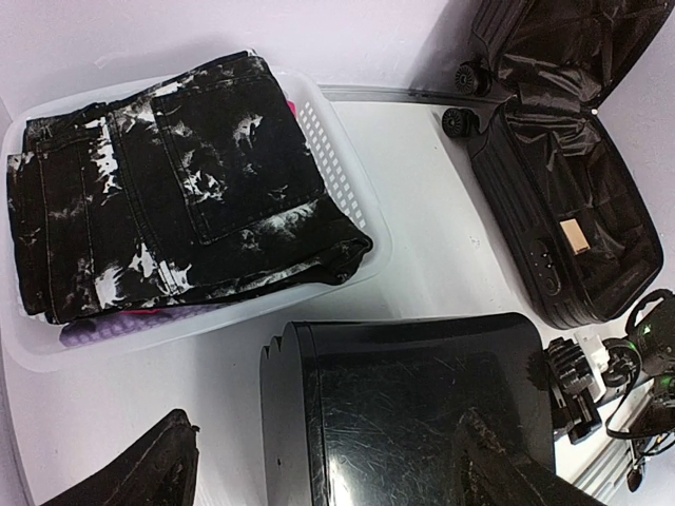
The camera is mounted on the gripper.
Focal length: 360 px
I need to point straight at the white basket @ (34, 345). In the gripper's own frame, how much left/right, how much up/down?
You'd move 22.3 cm to the left and 6.7 cm down.
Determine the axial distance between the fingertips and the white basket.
Around 9.1 cm to go.
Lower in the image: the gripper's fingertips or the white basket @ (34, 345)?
The gripper's fingertips are lower in the image.
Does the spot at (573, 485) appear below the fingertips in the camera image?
Yes.
